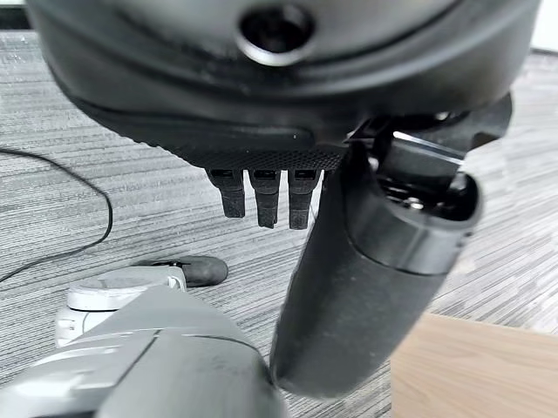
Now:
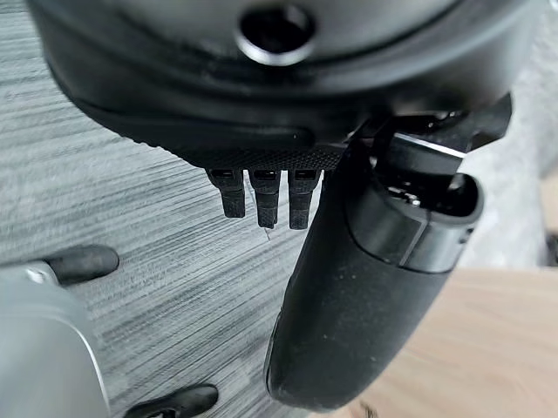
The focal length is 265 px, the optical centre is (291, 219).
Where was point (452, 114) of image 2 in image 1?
on the gripper
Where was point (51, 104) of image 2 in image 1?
hidden
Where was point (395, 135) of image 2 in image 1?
on the gripper
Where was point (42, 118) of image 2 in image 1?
hidden
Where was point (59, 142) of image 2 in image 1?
[157, 154]
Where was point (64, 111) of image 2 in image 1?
hidden
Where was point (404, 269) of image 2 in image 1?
on the gripper
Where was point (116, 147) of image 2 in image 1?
hidden
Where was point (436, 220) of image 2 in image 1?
on the gripper
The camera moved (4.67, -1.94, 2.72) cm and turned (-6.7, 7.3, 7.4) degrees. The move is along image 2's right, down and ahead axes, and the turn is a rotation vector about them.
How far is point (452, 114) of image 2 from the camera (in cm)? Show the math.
Match in image 1: it moves with the camera, so can't triangulate
Depth ≈ 5.4 cm
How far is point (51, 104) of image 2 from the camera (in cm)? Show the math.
Match in image 1: hidden, so can't triangulate
Depth ≈ 47.5 cm
